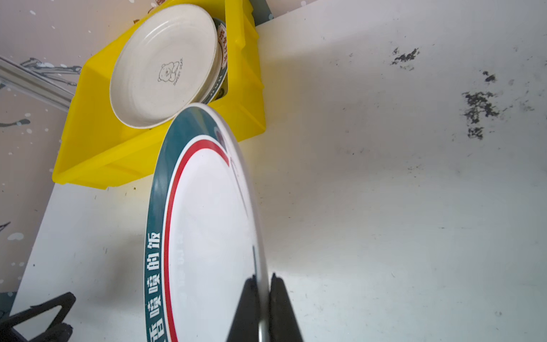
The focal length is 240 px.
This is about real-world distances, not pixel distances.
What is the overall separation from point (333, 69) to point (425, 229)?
0.671 ft

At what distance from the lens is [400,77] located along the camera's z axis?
0.898ft

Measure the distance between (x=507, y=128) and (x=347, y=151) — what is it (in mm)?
138

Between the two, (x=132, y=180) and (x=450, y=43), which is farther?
(x=132, y=180)

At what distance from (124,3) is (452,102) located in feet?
1.704

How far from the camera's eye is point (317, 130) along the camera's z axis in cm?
30.2

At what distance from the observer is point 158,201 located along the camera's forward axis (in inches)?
8.80

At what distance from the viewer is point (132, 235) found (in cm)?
39.5

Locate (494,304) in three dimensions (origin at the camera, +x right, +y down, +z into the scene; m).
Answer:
(0.169, 0.095, 0.199)

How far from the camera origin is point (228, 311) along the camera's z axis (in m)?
0.153

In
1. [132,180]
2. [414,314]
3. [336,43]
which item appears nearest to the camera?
[414,314]

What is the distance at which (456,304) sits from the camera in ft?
0.683

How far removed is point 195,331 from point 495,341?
220 millimetres

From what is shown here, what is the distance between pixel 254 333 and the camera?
0.229 ft

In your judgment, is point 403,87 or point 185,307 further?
point 403,87

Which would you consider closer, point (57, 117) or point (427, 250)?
point (427, 250)

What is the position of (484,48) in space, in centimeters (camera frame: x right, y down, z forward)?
(21.3, -11.7, 24.4)

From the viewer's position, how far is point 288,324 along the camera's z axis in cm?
7.3

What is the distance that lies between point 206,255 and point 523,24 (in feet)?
1.159

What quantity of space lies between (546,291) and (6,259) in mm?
896

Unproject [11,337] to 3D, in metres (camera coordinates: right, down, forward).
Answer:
(-0.311, 0.183, 0.287)

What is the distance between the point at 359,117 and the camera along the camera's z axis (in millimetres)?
283

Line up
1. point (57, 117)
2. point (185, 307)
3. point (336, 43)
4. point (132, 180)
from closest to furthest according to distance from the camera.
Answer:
point (185, 307)
point (336, 43)
point (132, 180)
point (57, 117)
